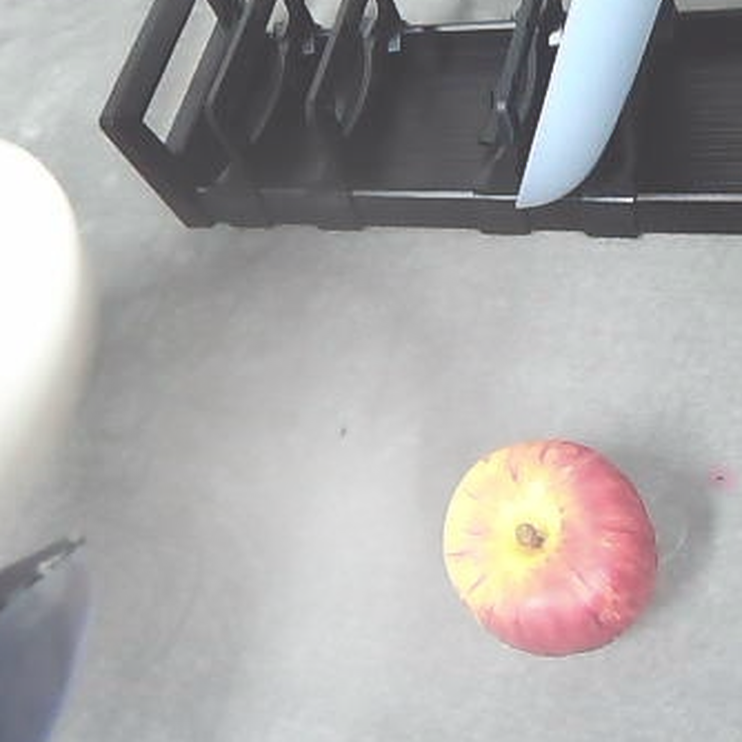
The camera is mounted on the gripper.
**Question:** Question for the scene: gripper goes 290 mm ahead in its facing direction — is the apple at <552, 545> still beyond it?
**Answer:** No

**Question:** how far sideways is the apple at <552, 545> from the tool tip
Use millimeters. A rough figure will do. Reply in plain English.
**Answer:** Estimate: 30 mm right.

